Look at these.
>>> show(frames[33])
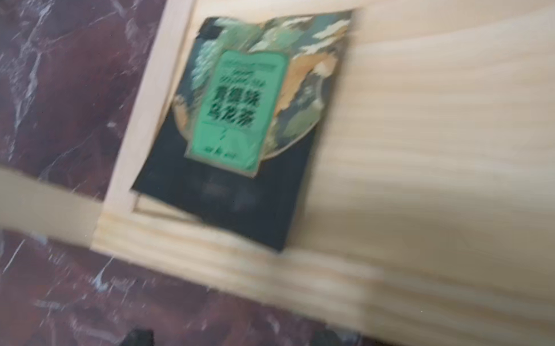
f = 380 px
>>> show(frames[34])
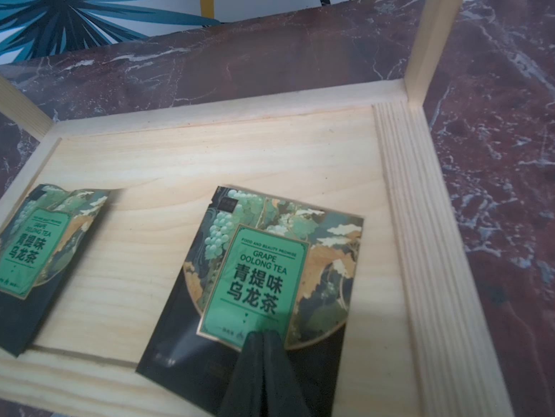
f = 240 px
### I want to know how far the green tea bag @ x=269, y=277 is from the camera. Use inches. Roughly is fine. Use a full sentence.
From the viewpoint of this photo, the green tea bag @ x=269, y=277 is 4 in away.

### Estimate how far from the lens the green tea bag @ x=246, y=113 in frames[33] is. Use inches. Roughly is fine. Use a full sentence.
The range from the camera to the green tea bag @ x=246, y=113 in frames[33] is 6 in.

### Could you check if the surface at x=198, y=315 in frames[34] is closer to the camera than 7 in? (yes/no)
yes

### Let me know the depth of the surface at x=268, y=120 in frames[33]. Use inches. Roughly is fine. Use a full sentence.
The range from the camera to the surface at x=268, y=120 in frames[33] is 6 in.

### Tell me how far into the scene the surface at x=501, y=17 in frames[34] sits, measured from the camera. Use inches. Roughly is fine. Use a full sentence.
Seen from the camera, the surface at x=501, y=17 in frames[34] lies at a depth of 8 in.

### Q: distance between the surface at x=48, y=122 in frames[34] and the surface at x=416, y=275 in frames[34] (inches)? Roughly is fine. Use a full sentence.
The vector from the surface at x=48, y=122 in frames[34] to the surface at x=416, y=275 in frames[34] has a length of 12 in.

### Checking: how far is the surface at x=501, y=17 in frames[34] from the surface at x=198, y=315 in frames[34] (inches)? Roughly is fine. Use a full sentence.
The distance from the surface at x=501, y=17 in frames[34] to the surface at x=198, y=315 in frames[34] is 12 in.

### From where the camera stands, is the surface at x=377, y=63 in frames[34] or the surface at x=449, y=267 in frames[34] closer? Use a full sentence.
The surface at x=377, y=63 in frames[34] and the surface at x=449, y=267 in frames[34] differ in depth, and the closer of them is the surface at x=449, y=267 in frames[34].

